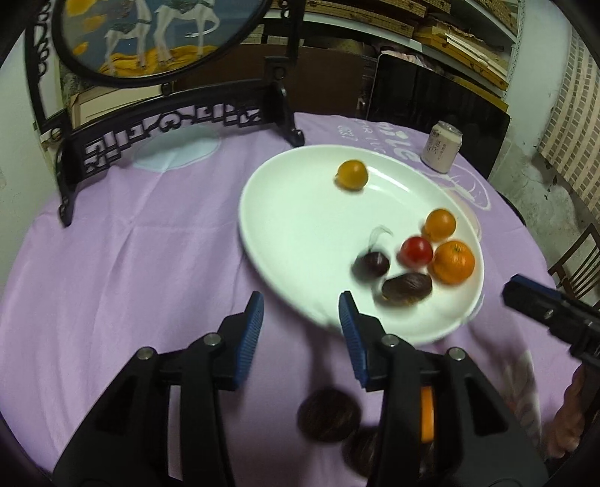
### does the mandarin at [453, 261] sit closer to the lens than the spot at [283, 393] does
No

### how far away is the white plate at [300, 225] from the camera in this shot
Answer in a sentence.
From where the picture was taken, the white plate at [300, 225] is about 8.8 inches away.

### Estimate how far from the lens the black carved stand at [177, 122] is. Answer in a sentence.
The black carved stand at [177, 122] has a depth from the camera of 11.0 inches.

### How far are the black carved stand at [177, 122] and the spot at [301, 117] from each other? Answer in a sentence.
Measured point to point, the black carved stand at [177, 122] and the spot at [301, 117] are 9.9 inches apart.

### What's the depth to the pale drink can at [441, 146]? Answer in a sentence.
Looking through the camera, the pale drink can at [441, 146] is about 13.2 inches away.

### Along the viewing direction, how far away is the red tomato at [416, 251]? Answer in a sentence.
As far as I can tell, the red tomato at [416, 251] is 7.4 inches from the camera.

### Along the viewing direction, how far away is the spot at [161, 378]? Answer in a sentence.
The spot at [161, 378] is at a depth of 2.4 inches.

### the spot at [410, 354] further than 1 inch from cam
Yes

